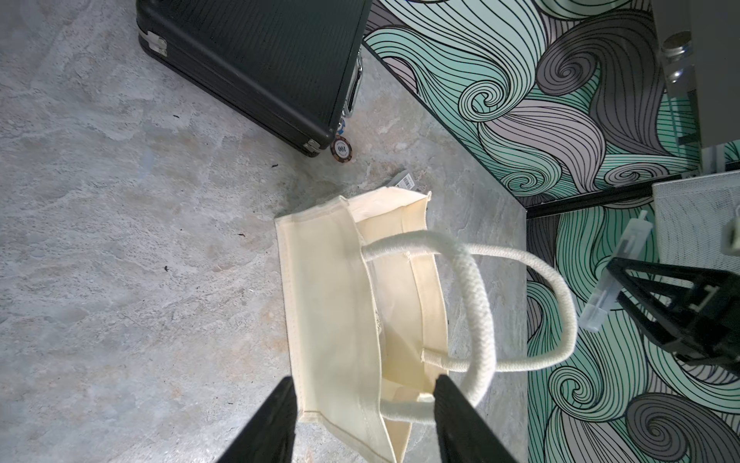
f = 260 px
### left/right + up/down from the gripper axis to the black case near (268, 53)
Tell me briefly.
It's 11.1 cm to the left and 12.9 cm up.

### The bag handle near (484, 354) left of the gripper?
Nope

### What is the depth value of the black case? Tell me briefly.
29.8 cm.

